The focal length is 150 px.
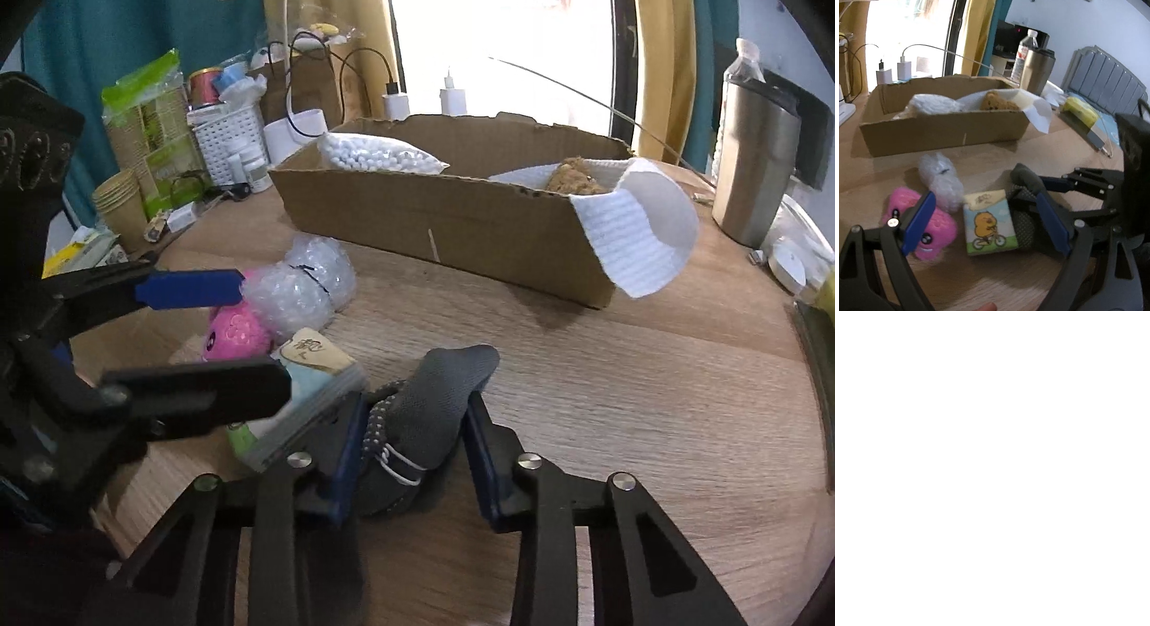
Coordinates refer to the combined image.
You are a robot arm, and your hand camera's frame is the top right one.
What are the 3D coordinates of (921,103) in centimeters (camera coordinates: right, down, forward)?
(-7.8, -5.7, 13.8)

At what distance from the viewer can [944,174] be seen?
0.134m

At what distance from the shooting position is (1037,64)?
1.103 feet

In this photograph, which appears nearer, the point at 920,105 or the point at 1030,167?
the point at 920,105

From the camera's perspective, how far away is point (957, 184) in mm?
136

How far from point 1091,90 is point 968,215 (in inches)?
91.02

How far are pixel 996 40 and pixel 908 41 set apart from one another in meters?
1.103

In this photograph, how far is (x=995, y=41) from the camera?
1.240 m

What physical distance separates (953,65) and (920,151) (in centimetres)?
120.2

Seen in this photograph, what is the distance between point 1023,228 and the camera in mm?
131

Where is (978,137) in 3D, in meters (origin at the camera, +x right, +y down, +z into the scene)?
(-0.024, -0.027, 0.216)

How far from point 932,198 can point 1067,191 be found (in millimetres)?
150

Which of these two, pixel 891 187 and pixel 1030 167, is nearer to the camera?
pixel 891 187

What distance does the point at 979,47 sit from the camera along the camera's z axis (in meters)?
0.826

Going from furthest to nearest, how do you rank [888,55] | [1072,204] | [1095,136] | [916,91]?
1. [888,55]
2. [1095,136]
3. [916,91]
4. [1072,204]

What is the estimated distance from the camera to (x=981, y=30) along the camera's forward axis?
28.58 inches

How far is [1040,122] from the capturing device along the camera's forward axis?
218mm
